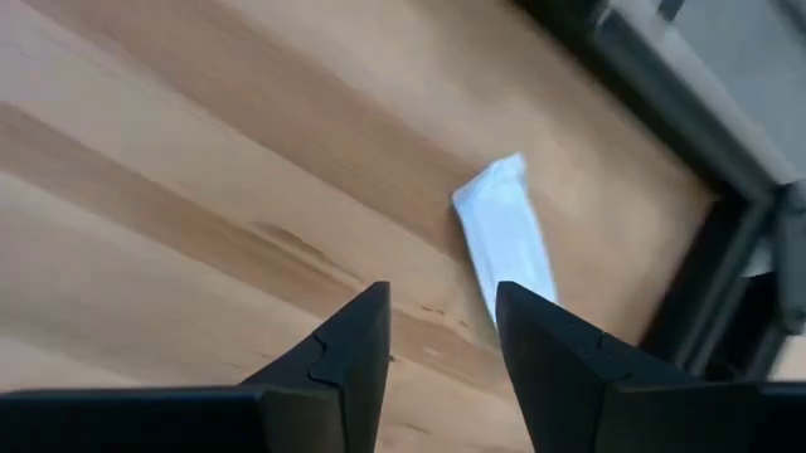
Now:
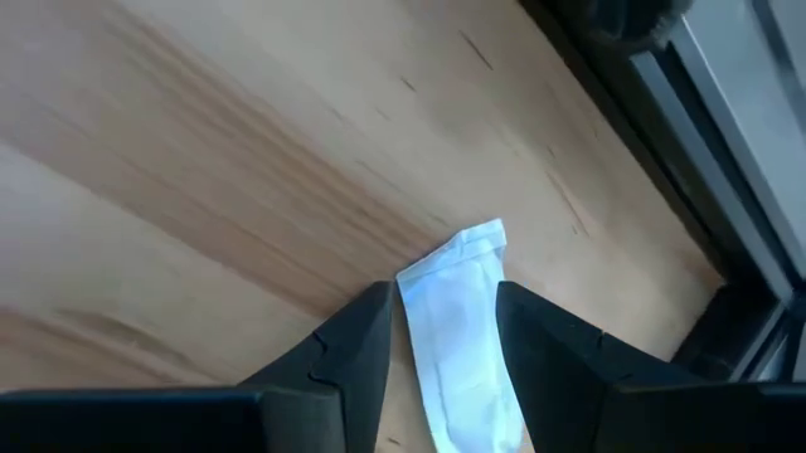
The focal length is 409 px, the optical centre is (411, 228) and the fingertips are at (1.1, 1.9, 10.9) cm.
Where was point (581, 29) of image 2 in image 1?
[555, 19]
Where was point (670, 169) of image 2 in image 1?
[640, 111]
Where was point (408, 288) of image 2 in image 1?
[461, 204]
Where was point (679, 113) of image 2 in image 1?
[634, 64]
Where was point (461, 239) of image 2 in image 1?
[494, 169]
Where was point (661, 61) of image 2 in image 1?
[609, 29]
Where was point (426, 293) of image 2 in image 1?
[473, 209]
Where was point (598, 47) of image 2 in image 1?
[568, 28]
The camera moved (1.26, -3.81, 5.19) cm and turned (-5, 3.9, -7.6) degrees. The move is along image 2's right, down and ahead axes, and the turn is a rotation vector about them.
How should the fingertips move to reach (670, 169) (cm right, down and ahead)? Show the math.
Match in image 1: (640, 111)
Lens distortion: small
With the camera's turn undone = (640, 111) rotated by (5, -3.9, 7.6) degrees = (625, 106)
Shift in y = 106 - 169 = -63 px
Pixels from centre = 106 - 228 = -122 px
Depth = (focal length · move down - pixels from centre · move ahead) / shift = (409 · (-3.81) - (-122) · 5.19) / (-63) = (-1558.29 - (-633.18)) / (-63) = -925.11 / (-63) = 14.7 cm
Right of the camera = (x - centre x) · depth / focal length = (670 - 411) · 14.7 / 409 = 9.3 cm
Down from the camera = (y - centre y) · depth / focal length = (169 - 228) · 14.7 / 409 = -2.1 cm
From the fingertips = (right, down, depth) - fingertips = (9.3, -2.1, 14.7) - (1.1, 1.9, 10.9) = (8.2, -4.0, 3.8) cm
Is that point where the fingertips would close? no
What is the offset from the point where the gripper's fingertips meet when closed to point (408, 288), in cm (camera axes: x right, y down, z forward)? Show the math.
Match in image 1: (461, 204)
Lens distortion: small
With the camera's turn undone = (461, 204) rotated by (5, -3.9, 7.6) degrees = (438, 173)
Shift in y = 173 - 288 = -115 px
Pixels from centre = 173 - 228 = -55 px
Depth = (focal length · move down - pixels from centre · move ahead) / shift = (409 · (-3.81) - (-55) · 5.19) / (-115) = (-1558.29 - (-285.45)) / (-115) = -1272.84 / (-115) = 11.1 cm
Right of the camera = (x - centre x) · depth / focal length = (408 - 411) · 11.1 / 409 = -0.1 cm
Down from the camera = (y - centre y) · depth / focal length = (288 - 228) · 11.1 / 409 = 1.6 cm
From the fingertips = (right, down, depth) - fingertips = (-0.1, 1.6, 11.1) - (1.1, 1.9, 10.9) = (-1.2, -0.3, 0.2) cm
Is that point where the fingertips would close? yes
